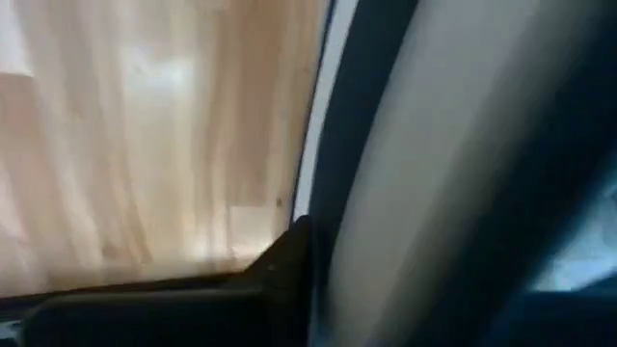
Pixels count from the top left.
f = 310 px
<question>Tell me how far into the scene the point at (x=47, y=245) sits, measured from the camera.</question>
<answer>274mm</answer>
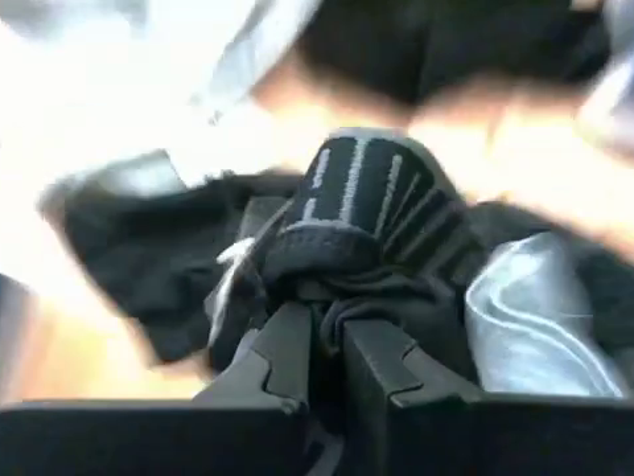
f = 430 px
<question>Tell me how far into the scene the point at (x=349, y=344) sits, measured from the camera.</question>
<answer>79mm</answer>
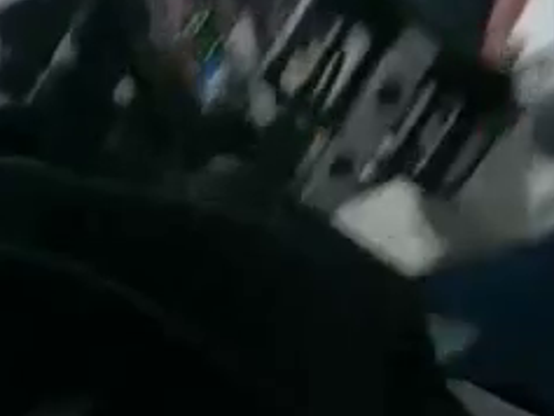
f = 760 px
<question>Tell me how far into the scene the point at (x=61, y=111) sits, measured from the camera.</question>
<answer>176mm</answer>
